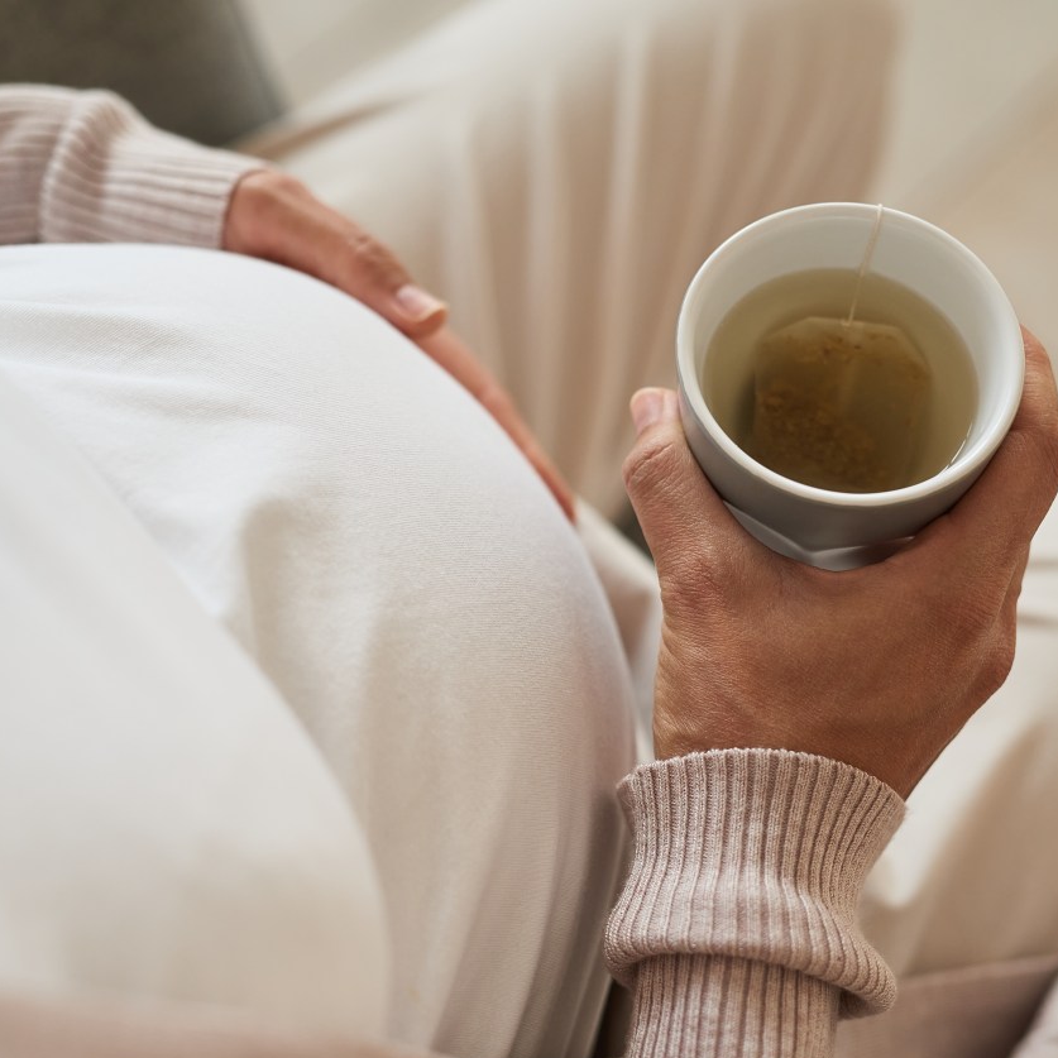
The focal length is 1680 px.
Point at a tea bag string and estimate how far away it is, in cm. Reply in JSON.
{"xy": [865, 264], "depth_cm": 43.7}
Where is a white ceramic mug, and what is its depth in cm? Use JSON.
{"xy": [891, 259], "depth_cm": 43.5}
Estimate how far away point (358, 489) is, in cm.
43.9
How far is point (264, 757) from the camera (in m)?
0.373
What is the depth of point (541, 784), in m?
0.440
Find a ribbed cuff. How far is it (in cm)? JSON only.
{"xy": [755, 867], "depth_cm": 43.4}
